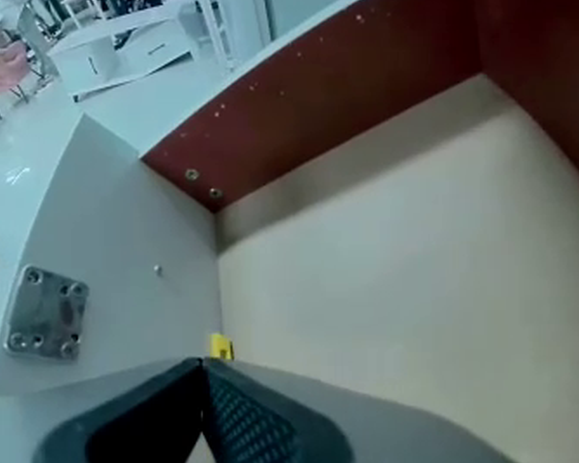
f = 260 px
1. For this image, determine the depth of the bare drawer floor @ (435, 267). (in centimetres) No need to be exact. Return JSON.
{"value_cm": 15}
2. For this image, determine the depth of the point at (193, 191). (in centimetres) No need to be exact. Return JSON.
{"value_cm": 22}
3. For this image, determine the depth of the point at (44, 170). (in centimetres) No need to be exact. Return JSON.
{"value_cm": 97}
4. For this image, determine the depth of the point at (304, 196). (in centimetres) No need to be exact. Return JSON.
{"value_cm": 21}
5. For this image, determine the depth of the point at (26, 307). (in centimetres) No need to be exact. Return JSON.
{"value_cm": 7}
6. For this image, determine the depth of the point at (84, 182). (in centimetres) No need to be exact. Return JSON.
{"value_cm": 12}
